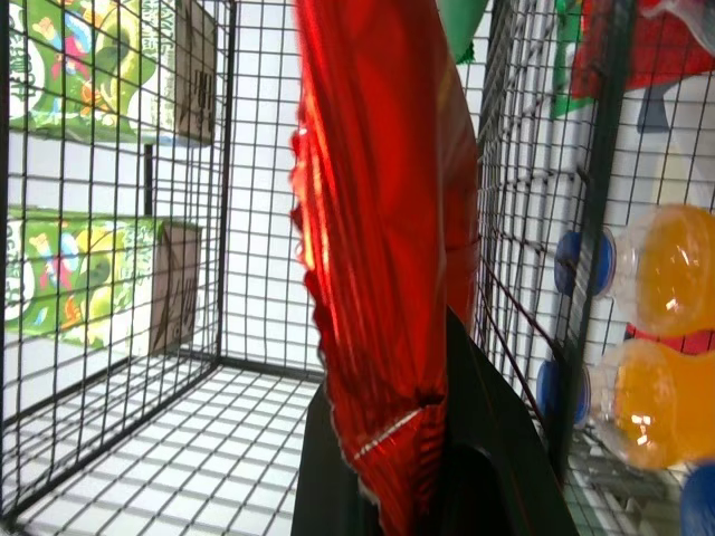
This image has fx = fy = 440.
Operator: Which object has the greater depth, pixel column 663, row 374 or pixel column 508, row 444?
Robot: Pixel column 663, row 374.
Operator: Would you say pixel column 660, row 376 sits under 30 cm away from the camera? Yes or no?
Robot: Yes.
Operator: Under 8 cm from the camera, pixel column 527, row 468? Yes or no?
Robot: Yes.
